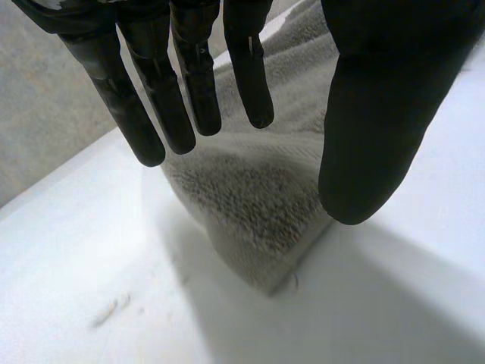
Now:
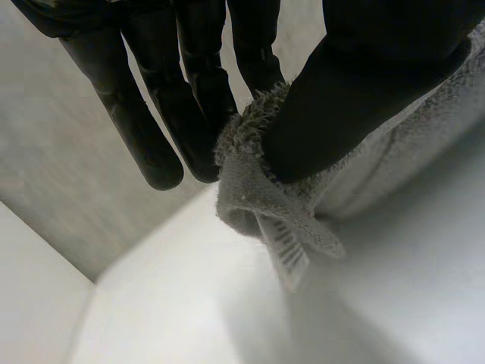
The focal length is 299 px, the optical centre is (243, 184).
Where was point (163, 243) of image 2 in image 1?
[63, 175]
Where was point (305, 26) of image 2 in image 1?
out of view
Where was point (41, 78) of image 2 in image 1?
out of view
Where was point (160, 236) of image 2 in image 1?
[63, 169]
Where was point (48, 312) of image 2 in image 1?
out of view
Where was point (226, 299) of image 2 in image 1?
[98, 209]
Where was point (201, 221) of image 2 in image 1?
[104, 151]
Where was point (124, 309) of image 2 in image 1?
[7, 234]
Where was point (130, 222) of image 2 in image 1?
[31, 155]
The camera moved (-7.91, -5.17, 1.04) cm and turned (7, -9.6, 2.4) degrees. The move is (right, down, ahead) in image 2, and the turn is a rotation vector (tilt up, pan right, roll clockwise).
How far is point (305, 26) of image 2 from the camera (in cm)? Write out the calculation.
In image 1: out of view, so can't triangulate
Depth ≈ 70.7 cm
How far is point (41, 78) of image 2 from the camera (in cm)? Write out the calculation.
In image 1: out of view, so can't triangulate
Depth ≈ 57.0 cm
